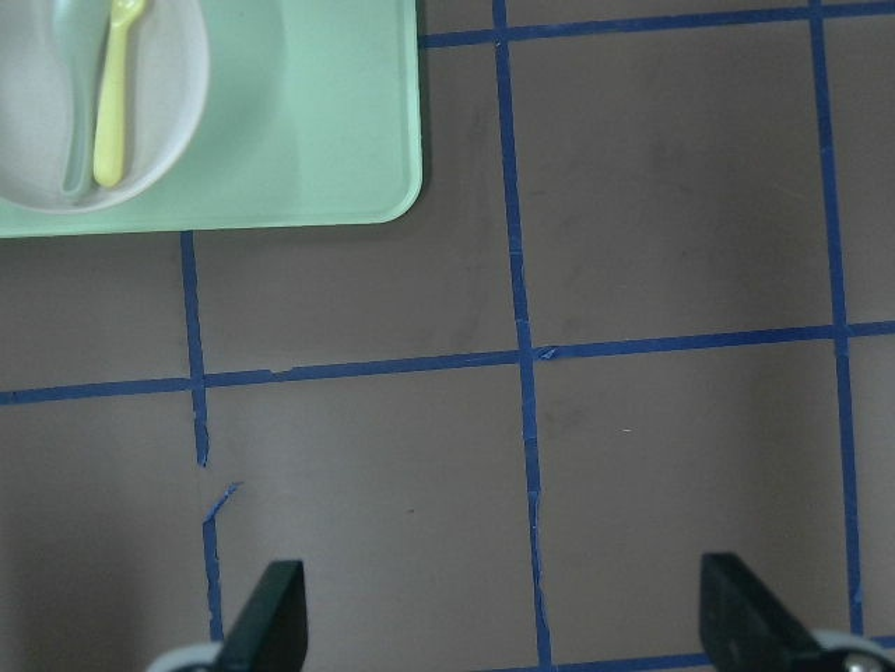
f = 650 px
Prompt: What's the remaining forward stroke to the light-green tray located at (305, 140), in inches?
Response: 13.3 in.

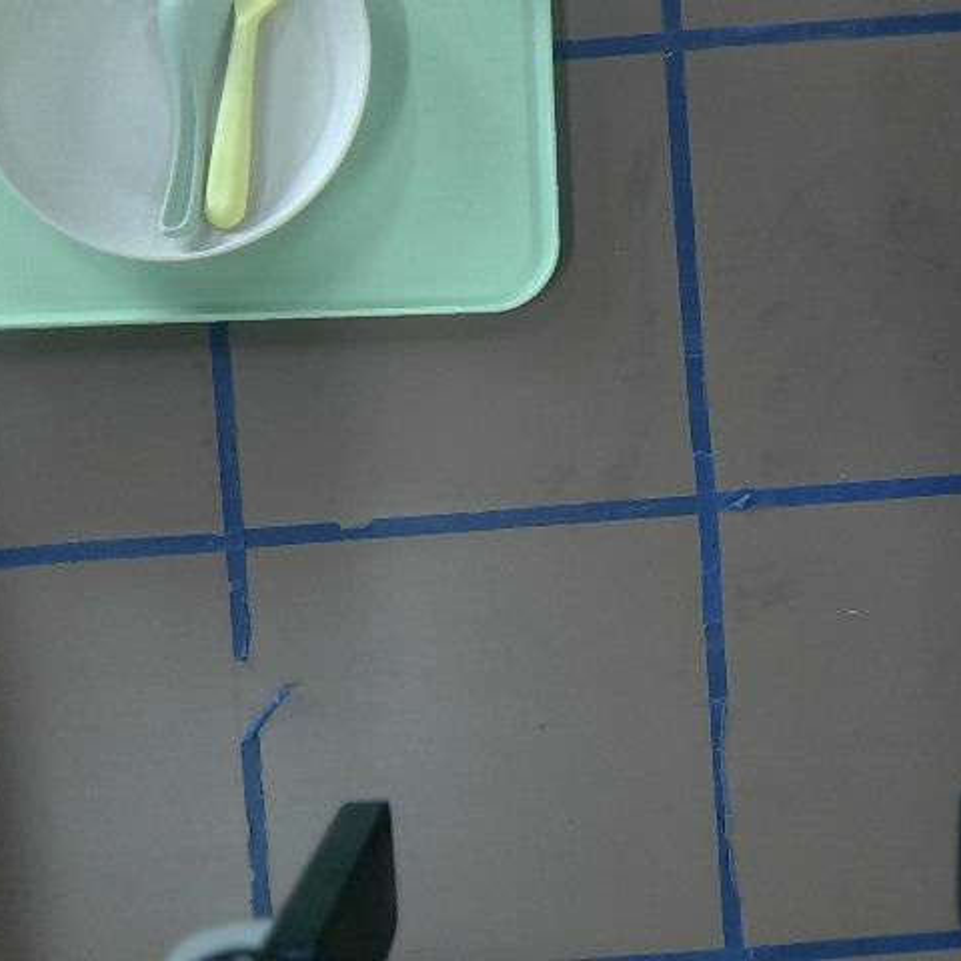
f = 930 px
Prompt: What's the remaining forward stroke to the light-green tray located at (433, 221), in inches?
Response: 13.1 in.

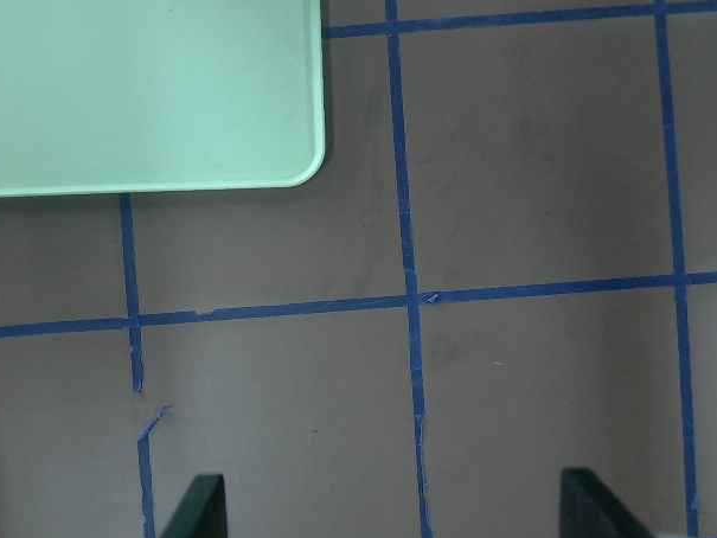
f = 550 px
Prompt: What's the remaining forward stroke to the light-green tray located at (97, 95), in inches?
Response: 13.1 in.

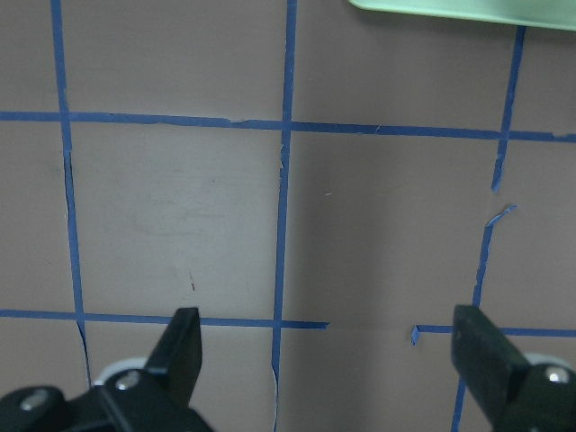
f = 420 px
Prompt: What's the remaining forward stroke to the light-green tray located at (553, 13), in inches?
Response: 12.6 in.

